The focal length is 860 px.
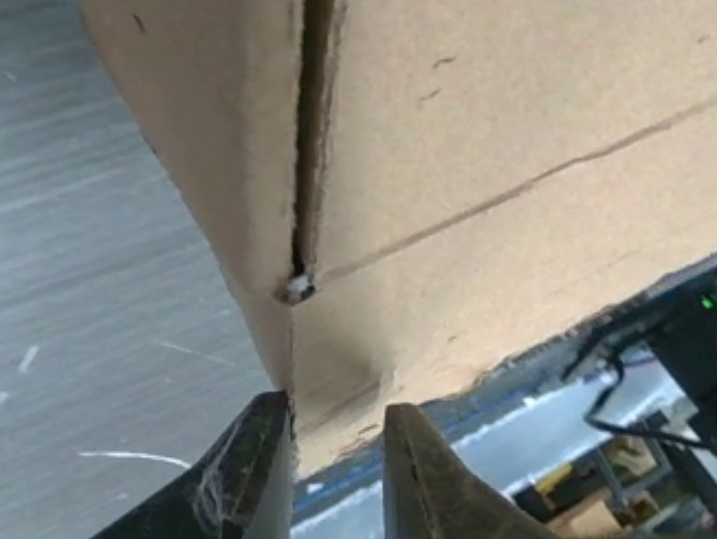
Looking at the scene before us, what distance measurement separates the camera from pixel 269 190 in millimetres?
90

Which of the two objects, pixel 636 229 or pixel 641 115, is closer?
pixel 641 115

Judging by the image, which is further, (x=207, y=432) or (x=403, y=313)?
(x=207, y=432)

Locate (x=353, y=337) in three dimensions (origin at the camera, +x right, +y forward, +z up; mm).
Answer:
(-1, 124, -10)

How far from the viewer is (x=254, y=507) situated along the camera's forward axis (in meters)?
0.101

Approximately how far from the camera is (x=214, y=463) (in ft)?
0.351

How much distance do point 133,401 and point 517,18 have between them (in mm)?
213

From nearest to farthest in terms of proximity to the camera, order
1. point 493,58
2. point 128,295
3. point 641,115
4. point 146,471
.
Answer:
point 493,58 < point 641,115 < point 128,295 < point 146,471

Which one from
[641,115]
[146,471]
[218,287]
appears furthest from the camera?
[146,471]

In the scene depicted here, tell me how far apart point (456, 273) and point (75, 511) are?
0.245m

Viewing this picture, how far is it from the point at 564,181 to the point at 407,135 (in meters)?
0.036

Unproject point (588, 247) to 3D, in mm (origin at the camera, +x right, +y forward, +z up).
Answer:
(38, 144, 4)

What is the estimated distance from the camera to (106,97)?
15.7cm

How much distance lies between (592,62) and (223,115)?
0.135 ft

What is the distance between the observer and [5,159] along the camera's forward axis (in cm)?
15.5

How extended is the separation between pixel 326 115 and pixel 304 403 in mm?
64

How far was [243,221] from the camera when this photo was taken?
96mm

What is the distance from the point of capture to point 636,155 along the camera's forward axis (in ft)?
0.401

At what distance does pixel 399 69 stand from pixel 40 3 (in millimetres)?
77

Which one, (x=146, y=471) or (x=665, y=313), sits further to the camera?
(x=665, y=313)

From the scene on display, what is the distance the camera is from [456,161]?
9.8 cm

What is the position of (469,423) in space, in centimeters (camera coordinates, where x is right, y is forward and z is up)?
(7.4, 57.4, -10.3)

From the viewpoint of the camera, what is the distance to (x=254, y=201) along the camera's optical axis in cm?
9.2
